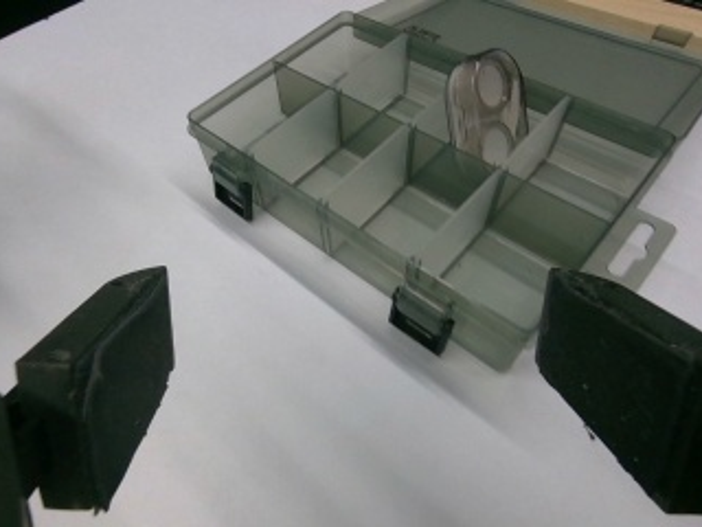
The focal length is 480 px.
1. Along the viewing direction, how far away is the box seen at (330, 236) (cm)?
Approximately 22.1 centimetres
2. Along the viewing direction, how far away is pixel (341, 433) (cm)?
Approximately 19.0 centimetres
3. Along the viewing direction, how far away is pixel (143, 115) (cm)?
Approximately 30.8 centimetres
